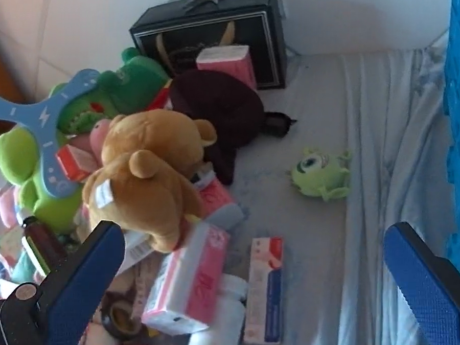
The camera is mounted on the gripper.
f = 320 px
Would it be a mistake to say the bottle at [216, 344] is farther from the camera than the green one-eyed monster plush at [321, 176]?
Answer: yes
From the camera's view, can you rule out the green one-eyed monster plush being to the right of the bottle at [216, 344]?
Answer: no
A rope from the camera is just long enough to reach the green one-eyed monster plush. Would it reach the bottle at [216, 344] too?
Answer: yes
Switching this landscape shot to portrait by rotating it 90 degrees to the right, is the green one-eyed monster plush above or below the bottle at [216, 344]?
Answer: below
